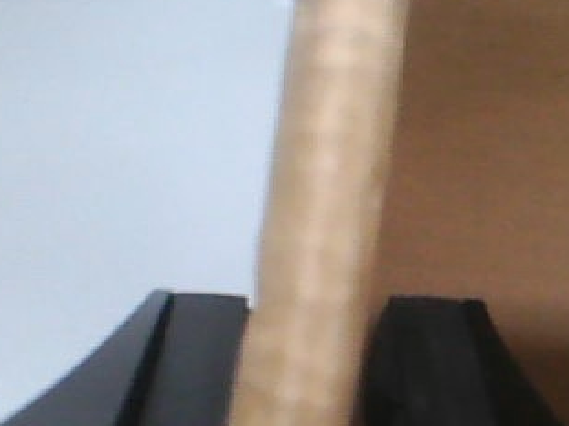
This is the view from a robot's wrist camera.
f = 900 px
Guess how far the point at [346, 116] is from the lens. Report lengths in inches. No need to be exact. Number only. 3
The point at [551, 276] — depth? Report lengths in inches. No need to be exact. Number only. 12
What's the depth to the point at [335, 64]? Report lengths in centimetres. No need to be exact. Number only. 8
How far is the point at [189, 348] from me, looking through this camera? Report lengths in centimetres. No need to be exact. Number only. 10
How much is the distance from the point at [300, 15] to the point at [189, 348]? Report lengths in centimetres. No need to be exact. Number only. 4
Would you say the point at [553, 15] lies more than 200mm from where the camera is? yep
